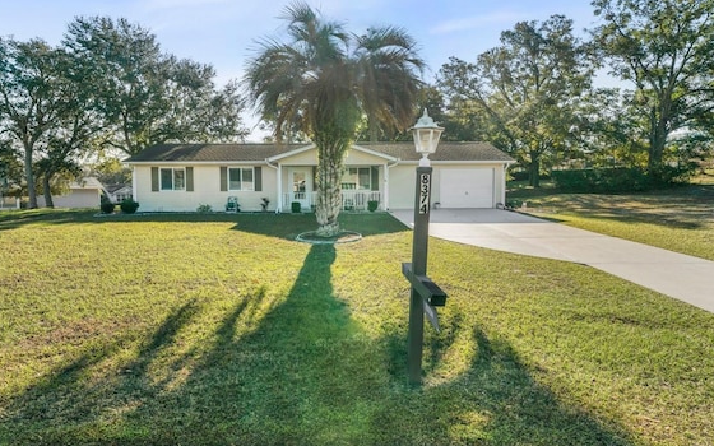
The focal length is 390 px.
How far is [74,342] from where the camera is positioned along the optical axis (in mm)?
4219

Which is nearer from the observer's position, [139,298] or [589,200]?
[139,298]

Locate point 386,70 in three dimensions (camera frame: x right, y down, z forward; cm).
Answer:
(78, -403, 1017)

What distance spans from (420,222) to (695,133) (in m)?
33.5

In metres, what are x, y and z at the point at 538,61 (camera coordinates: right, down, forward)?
(14.26, -12.71, 30.51)

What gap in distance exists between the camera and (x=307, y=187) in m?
18.4

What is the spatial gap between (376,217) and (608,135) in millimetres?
21658

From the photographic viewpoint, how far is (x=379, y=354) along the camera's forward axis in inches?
159

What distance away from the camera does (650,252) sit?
885 centimetres

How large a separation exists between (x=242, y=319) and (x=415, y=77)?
805cm

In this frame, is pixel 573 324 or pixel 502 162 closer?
pixel 573 324

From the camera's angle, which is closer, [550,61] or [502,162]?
[502,162]

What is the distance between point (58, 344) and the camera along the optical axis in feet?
13.6

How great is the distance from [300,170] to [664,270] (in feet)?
46.8

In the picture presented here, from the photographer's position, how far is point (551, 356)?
158 inches

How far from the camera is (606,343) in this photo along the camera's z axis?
14.1 ft

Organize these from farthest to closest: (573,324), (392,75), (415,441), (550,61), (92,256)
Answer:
1. (550,61)
2. (392,75)
3. (92,256)
4. (573,324)
5. (415,441)

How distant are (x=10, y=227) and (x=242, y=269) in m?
11.7

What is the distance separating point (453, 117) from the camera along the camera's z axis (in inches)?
1322

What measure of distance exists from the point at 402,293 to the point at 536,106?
2737 centimetres

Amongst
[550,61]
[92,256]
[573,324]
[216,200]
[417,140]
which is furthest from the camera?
[550,61]

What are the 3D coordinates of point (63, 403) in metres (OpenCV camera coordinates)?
(-2.34, 1.43, 3.08)

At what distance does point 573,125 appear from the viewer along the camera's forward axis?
27.8 meters
